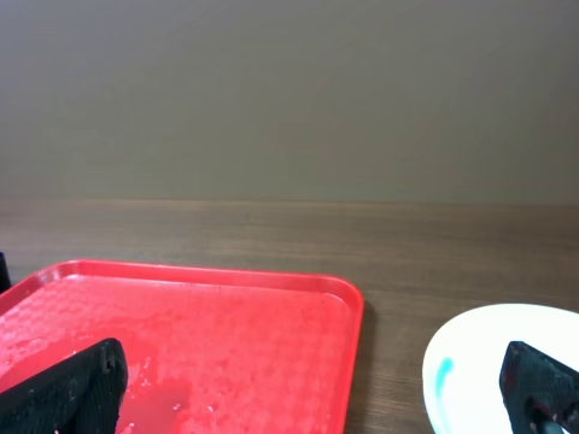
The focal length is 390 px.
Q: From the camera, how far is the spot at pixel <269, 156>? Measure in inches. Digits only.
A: 25.1
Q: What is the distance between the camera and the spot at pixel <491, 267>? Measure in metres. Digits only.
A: 0.429
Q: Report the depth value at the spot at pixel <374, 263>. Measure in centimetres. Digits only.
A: 46.1
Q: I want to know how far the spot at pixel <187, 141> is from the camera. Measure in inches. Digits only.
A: 26.2
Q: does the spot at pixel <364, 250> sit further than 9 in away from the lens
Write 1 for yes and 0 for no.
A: 1
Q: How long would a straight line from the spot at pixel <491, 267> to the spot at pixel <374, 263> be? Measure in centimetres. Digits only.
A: 13.2
